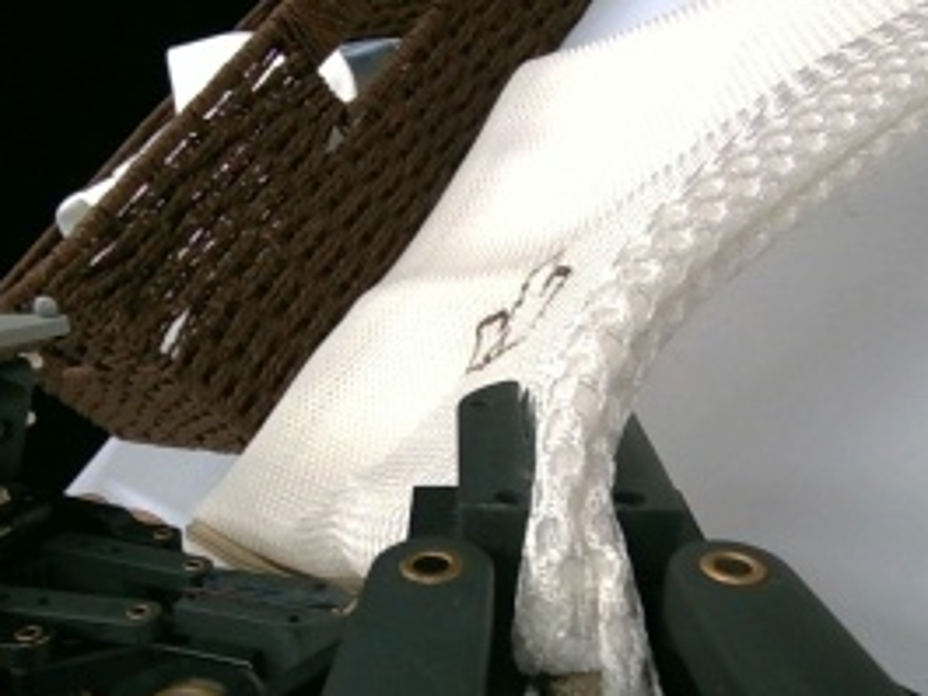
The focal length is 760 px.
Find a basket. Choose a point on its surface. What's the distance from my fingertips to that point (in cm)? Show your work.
Where the fingertips would meet: at (531, 463), depth ≈ 11.2 cm
Basket: at (257, 225), depth ≈ 32.9 cm
Forward = object depth − fingertip depth = 32.9 − 11.2 = 21.7 cm
Right of the fingertips ≈ -10.1 cm
Down from the fingertips ≈ -9.0 cm
Straight-line distance = √(forward² + right² + down²) = √(21.7² + (-10.1)² + (-9.0)²) = 25.6 cm
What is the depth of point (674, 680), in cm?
7.3
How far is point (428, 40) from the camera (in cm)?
38.0
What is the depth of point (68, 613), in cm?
16.9
